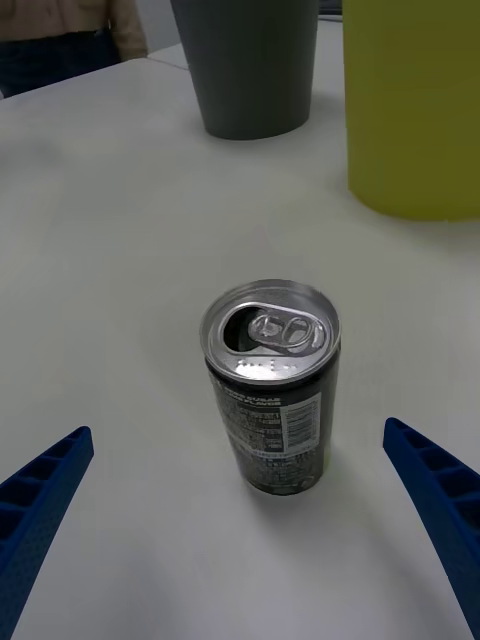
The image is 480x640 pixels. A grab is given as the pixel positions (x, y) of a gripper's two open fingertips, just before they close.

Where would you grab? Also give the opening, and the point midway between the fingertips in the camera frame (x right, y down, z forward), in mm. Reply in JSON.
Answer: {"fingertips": [[185, 380], [361, 367]], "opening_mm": 73, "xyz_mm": [15, 21, 165]}

